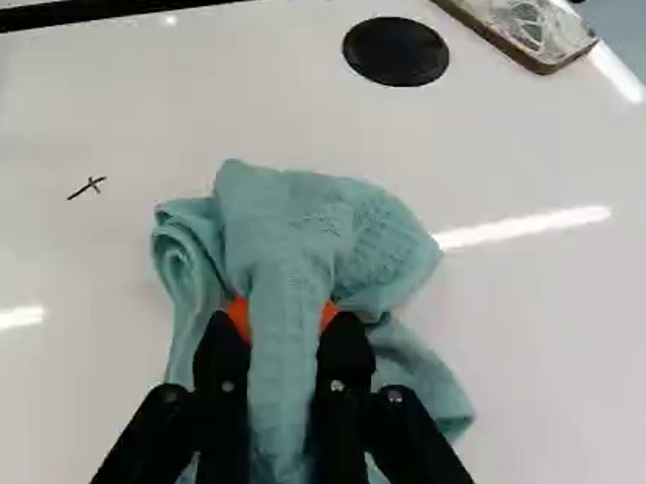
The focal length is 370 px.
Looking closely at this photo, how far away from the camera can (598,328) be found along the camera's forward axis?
0.746 ft

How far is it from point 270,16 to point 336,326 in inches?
12.08

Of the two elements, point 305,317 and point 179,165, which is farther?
point 179,165

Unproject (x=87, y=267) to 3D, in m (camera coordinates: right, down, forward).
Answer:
(-0.139, 0.015, 0.204)

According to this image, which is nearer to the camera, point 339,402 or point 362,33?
point 339,402

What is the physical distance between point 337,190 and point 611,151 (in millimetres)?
244

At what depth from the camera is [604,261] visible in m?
0.25

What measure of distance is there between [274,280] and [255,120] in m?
0.18

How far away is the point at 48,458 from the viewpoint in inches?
6.26

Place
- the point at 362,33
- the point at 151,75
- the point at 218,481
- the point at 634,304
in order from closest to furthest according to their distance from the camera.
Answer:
the point at 218,481 → the point at 634,304 → the point at 151,75 → the point at 362,33

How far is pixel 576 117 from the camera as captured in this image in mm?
308

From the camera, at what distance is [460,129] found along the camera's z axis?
28.8cm

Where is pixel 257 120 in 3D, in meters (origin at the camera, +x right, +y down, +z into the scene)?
(-0.050, -0.091, 0.272)

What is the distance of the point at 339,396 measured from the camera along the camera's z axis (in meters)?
0.12

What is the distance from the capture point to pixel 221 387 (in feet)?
0.39

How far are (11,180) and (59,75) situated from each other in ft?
0.34

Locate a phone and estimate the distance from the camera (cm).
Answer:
(507, 11), 34.6 cm

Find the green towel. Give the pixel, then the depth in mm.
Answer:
(303, 233), 148 mm

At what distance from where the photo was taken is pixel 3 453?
15.7cm

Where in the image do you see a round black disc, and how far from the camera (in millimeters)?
(396, 53), 319 millimeters
